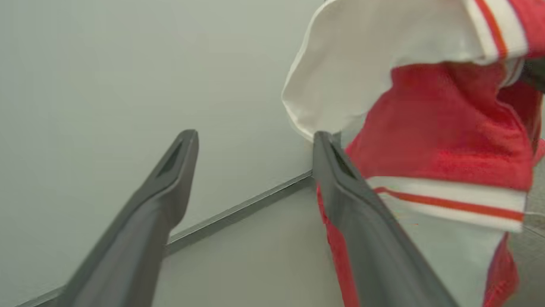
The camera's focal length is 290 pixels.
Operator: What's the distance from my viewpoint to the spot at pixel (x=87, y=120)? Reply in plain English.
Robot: Relative to the camera, the spot at pixel (x=87, y=120) sits at a depth of 18.2 inches.
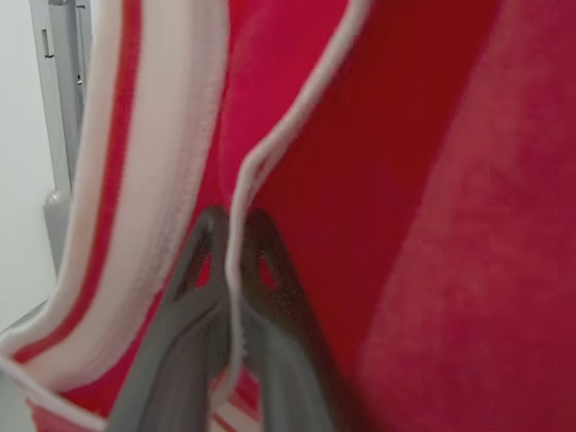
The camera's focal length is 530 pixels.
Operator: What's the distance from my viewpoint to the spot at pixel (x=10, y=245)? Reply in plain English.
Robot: Relative to the camera, the spot at pixel (x=10, y=245) sits at a depth of 25.4 inches.
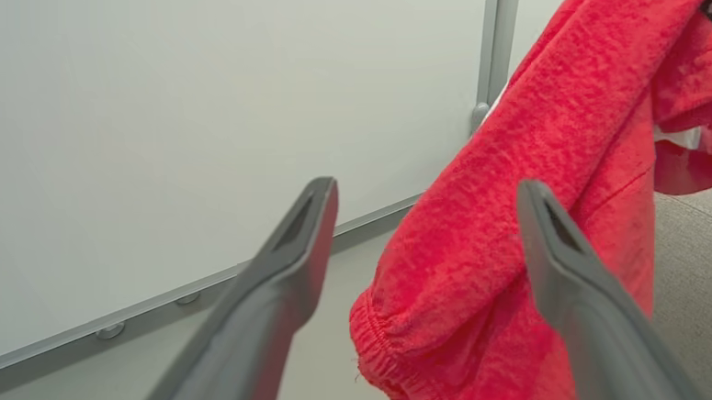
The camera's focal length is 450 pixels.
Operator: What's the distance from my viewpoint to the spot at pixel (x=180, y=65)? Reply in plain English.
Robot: Relative to the camera, the spot at pixel (x=180, y=65) sits at a depth of 21.5 inches.
